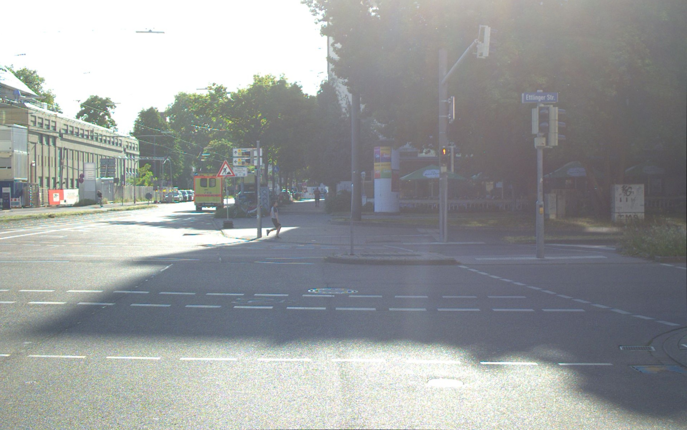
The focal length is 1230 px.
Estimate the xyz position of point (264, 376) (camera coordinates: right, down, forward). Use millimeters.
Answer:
(-656, 1407, 10475)

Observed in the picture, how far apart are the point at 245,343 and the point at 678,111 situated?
110 ft

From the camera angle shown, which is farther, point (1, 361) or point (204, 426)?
point (1, 361)

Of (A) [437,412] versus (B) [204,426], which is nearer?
(B) [204,426]

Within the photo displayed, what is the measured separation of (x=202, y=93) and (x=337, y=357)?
68.7 meters

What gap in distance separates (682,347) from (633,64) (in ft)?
104

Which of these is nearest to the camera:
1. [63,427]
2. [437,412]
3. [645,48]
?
[63,427]

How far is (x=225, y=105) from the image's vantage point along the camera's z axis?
78682 mm

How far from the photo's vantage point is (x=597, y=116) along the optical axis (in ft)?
143

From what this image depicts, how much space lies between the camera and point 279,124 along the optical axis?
76637mm

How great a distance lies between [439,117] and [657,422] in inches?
1451

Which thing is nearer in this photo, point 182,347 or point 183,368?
point 183,368

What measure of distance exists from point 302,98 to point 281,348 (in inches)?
2601

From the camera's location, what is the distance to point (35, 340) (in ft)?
41.5

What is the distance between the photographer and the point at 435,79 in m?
45.8

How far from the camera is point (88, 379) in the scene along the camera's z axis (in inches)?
401

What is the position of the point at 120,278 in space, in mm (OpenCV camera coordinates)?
(-3712, 1135, 20585)

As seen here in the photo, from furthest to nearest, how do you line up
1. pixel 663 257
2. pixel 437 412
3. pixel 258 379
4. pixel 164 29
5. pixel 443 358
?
pixel 164 29
pixel 663 257
pixel 443 358
pixel 258 379
pixel 437 412

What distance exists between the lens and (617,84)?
43.0 m

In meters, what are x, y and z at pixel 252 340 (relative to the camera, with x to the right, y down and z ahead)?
(-0.94, 1.36, 12.94)

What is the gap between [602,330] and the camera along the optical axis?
47.1ft

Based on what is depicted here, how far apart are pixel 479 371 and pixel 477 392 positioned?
51.0 inches

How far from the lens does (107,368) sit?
1090 cm
